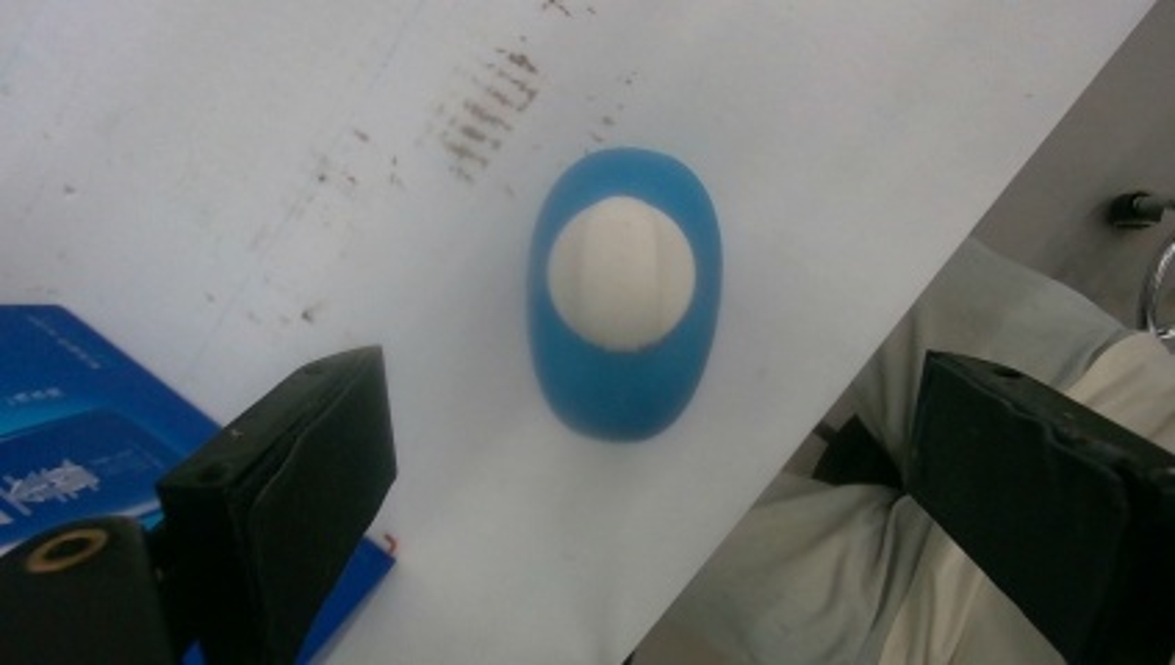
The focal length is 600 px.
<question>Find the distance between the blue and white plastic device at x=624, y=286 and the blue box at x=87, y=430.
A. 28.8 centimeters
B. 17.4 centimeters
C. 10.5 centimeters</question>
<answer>A</answer>
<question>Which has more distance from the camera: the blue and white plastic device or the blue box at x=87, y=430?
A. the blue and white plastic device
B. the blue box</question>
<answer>B</answer>
